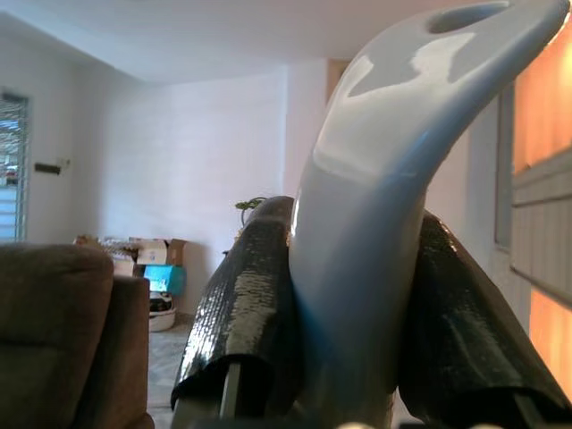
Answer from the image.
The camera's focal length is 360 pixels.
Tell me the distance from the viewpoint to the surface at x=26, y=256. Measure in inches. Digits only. 34.1
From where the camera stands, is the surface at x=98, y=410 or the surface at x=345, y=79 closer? surface at x=345, y=79
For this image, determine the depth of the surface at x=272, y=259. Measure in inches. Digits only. 2.5
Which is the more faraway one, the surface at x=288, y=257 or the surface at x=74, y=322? surface at x=74, y=322
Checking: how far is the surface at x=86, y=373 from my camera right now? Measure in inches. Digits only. 32.1
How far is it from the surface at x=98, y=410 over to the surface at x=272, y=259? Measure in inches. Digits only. 39.1
